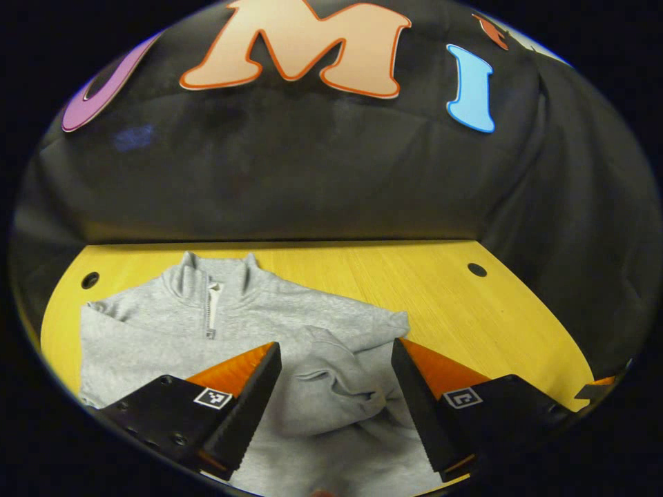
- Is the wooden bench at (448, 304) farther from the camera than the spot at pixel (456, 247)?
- no
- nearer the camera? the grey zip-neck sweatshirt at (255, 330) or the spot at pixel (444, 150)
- the grey zip-neck sweatshirt at (255, 330)
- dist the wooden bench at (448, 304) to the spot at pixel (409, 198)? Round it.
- 23 cm
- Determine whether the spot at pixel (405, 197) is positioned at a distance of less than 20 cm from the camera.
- no
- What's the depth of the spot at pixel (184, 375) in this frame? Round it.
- 16 cm
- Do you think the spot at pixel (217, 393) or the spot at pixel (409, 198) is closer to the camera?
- the spot at pixel (217, 393)
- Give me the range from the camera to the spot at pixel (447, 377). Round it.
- 8 cm
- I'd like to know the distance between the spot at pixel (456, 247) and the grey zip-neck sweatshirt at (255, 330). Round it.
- 49 cm
